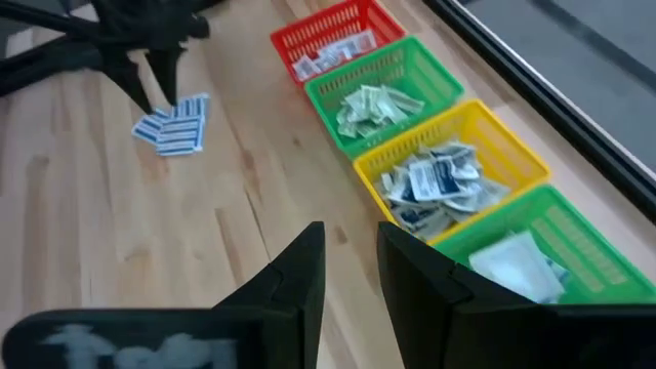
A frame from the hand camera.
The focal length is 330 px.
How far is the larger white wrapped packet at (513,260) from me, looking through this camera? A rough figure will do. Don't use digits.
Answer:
Thirty-one centimetres
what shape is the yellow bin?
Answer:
rectangular with an open top
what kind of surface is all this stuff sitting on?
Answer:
it's sitting on a light wooden surface with visible grain.
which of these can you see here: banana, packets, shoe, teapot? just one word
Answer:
packets
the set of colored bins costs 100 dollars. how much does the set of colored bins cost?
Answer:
the set of colored bins costs 100 dollars.
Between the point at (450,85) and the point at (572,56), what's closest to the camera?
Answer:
The point at (450,85)
